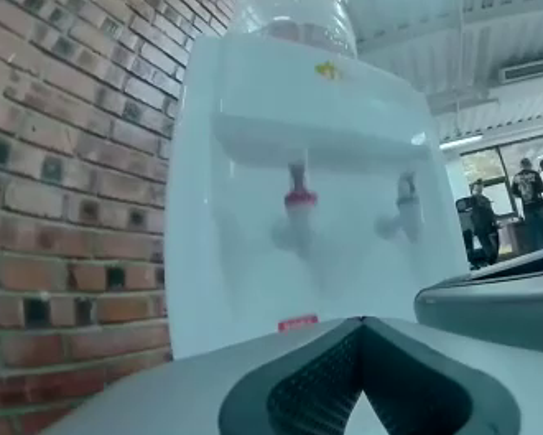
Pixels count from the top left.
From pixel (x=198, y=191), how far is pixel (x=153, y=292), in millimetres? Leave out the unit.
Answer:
463
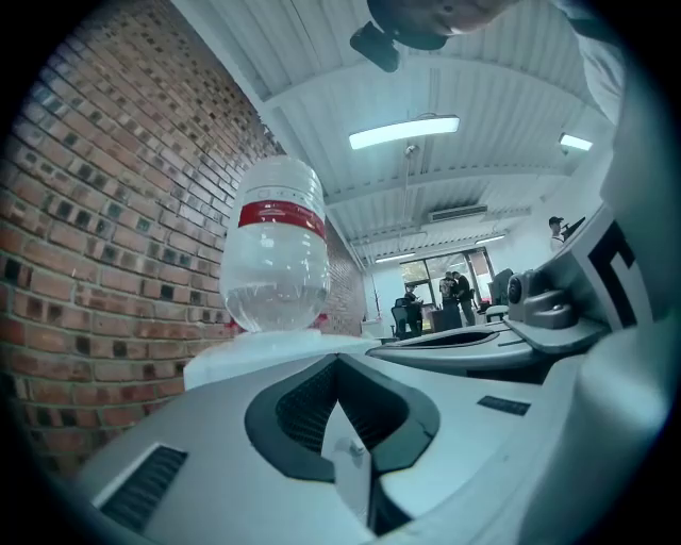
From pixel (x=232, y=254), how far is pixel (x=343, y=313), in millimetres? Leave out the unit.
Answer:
2085
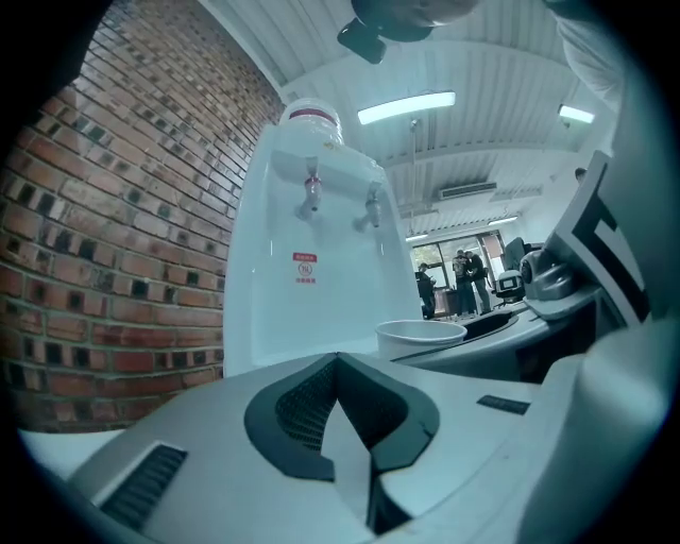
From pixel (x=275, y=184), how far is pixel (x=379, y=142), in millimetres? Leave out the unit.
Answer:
2684
